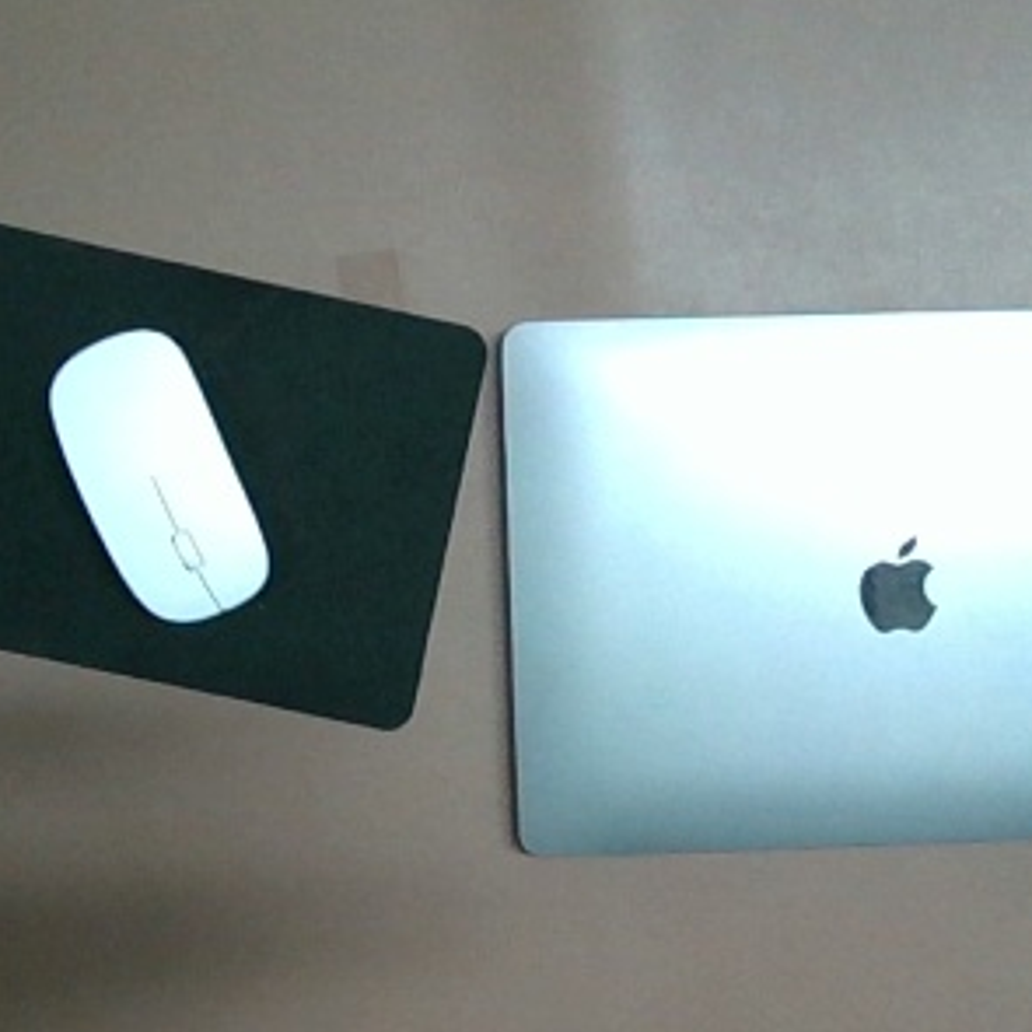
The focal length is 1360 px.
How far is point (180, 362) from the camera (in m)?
0.511
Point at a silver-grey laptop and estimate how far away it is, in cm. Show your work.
Pixel: (869, 578)
Opposite edges: (886, 317), (899, 842)
Size in the image = √((899 − 886)² + (842 − 317)²) = 525 px
Real size ≈ 20.9 cm
Distance from the camera = focal length × real size ÷ size in the image = 1360 × 20.9 ÷ 525 = 54.1 cm
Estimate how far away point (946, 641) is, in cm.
54.1
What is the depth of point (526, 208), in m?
0.521
